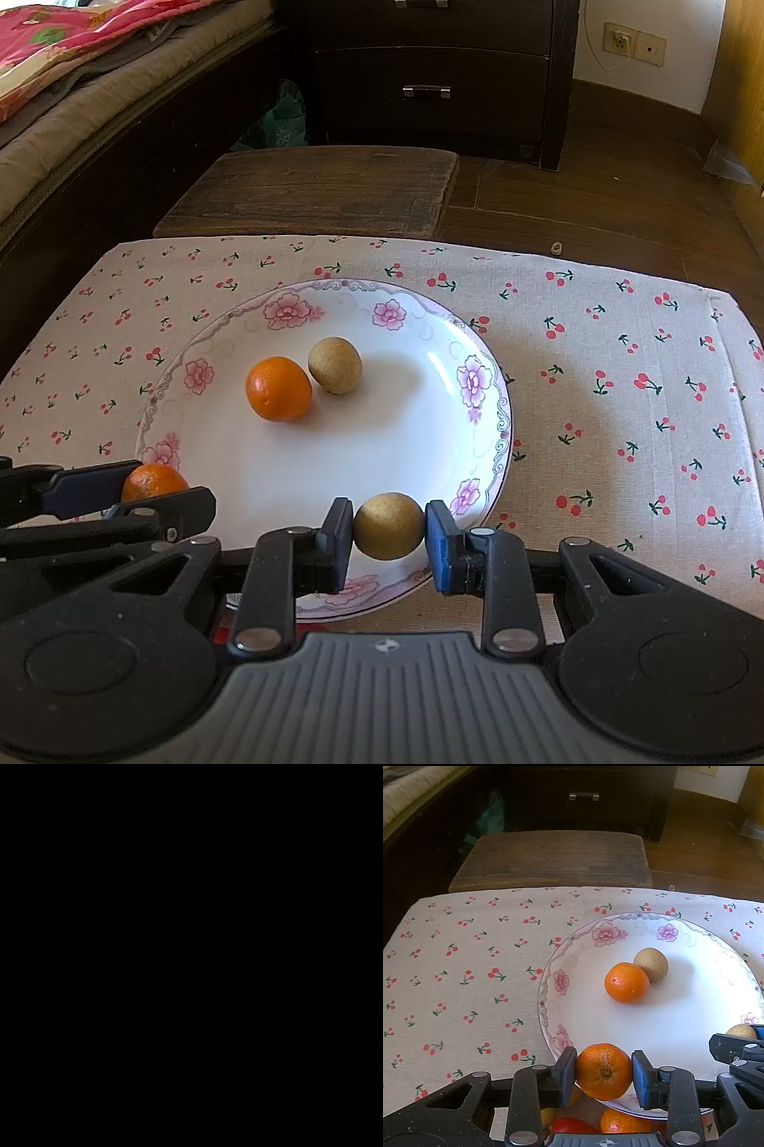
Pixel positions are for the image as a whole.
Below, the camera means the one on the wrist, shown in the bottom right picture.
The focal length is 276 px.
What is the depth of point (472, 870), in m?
0.33
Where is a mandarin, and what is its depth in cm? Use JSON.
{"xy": [603, 1071], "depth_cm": 13.5}
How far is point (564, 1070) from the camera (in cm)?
11.5
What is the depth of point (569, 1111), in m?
0.18
